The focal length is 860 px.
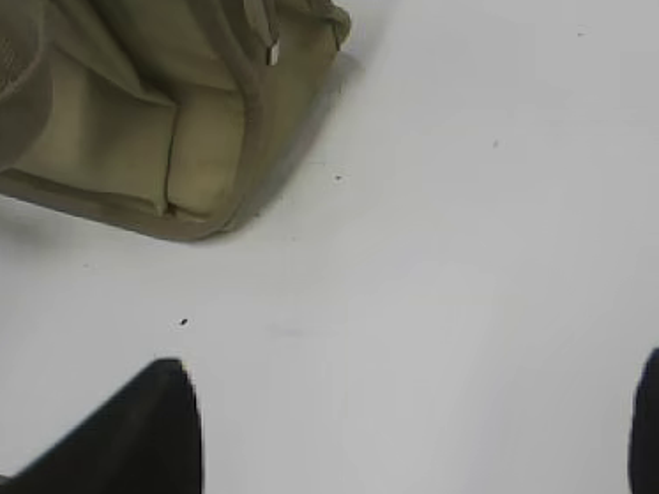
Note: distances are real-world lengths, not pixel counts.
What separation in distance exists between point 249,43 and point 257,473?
0.17 meters

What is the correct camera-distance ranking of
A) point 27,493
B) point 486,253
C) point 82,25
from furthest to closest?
point 486,253 → point 82,25 → point 27,493

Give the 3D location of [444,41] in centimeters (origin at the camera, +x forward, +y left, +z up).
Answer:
(47.3, -6.3, 11.3)

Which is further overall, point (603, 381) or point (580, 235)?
point (580, 235)

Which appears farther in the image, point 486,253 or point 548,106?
point 548,106

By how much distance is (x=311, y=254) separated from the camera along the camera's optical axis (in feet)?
1.32

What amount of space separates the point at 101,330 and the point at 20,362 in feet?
0.11

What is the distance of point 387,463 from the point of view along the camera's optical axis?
0.34 metres

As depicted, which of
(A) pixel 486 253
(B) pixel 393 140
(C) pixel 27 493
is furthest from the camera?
(B) pixel 393 140

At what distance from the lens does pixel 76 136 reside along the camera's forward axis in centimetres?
37.9

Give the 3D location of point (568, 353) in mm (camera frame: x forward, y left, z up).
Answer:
(360, -101, -46)

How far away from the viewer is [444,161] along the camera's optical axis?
426 mm

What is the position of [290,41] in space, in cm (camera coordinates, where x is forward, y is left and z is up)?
(40.8, 1.8, 9.6)

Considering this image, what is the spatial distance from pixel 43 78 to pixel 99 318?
112 mm

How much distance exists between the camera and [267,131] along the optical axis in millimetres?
394

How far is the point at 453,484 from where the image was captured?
33.4 cm

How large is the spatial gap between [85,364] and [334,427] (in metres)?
0.11

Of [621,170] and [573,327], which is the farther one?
[621,170]

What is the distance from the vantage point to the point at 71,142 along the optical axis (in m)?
0.38

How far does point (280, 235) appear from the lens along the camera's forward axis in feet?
1.35

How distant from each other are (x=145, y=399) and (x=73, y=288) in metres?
0.31

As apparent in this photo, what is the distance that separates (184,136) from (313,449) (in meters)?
0.15

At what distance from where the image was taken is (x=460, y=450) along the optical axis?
341 mm
